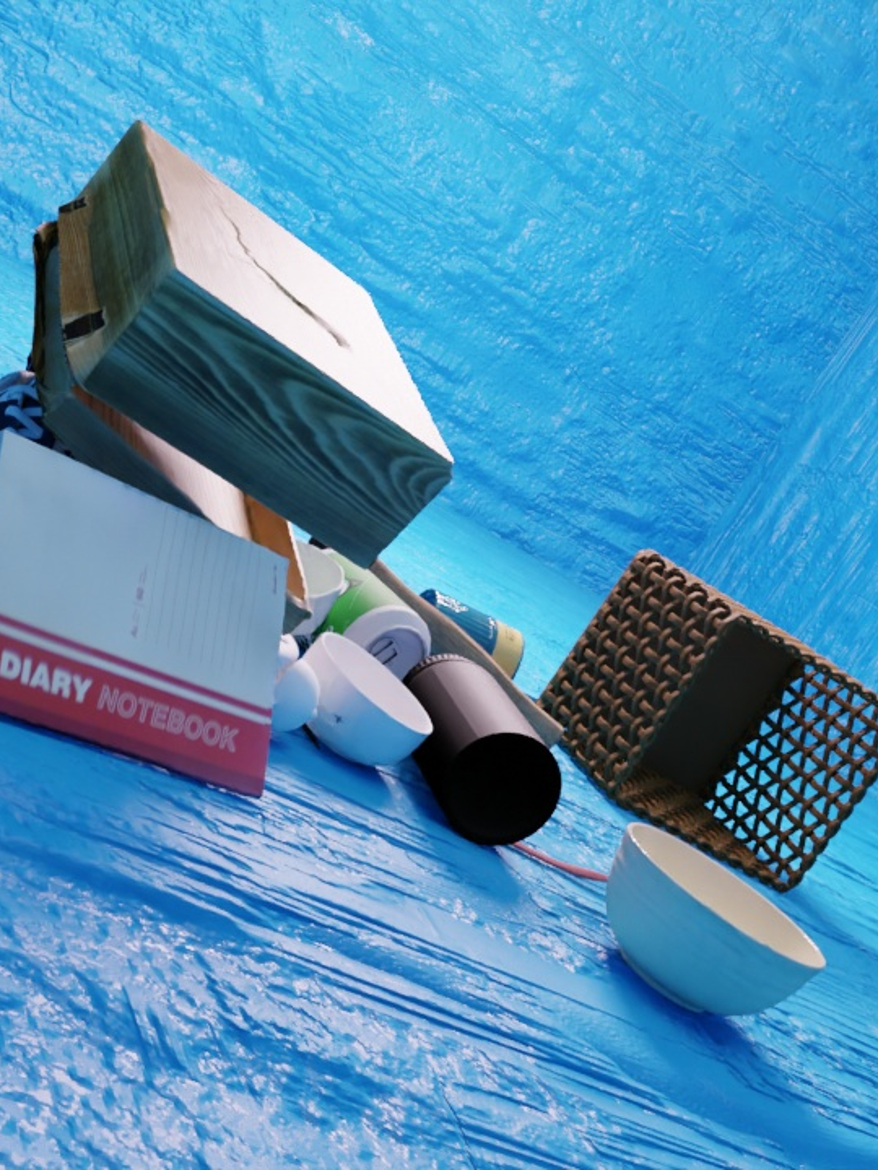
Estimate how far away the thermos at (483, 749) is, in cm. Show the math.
Opposite edges: (428, 657), (530, 836)
Physical span across the view ≈ 15.4 cm
Span in the image = √((530 - 428)² + (836 - 657)²) = 206 px
Focal length ≈ 1490 px
Depth = focal length × physical span / span in the image = 1490 × 15.4 / 206 = 111.4 cm
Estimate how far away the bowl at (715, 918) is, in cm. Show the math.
Opposite edges: (621, 838), (821, 971)
Physical span across the view ≈ 15.9 cm
Span in the image = √((821 - 621)² + (971 - 838)²) = 240 px
Depth = focal length × physical span / span in the image = 1490 × 15.9 / 240 = 98.7 cm
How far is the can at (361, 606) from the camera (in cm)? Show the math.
Opposite edges: (320, 550), (400, 679)
Physical span across the view ≈ 12.8 cm
Span in the image = √((400 - 320)² + (679 - 550)²) = 152 px
Depth = focal length × physical span / span in the image = 1490 × 12.8 / 152 = 125.5 cm
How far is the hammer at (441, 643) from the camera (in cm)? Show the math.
Opposite edges: (343, 556), (558, 741)
Physical span across the view ≈ 27.1 cm
Span in the image = √((558 - 343)² + (741 - 556)²) = 284 px
Depth = focal length × physical span / span in the image = 1490 × 27.1 / 284 = 142.2 cm
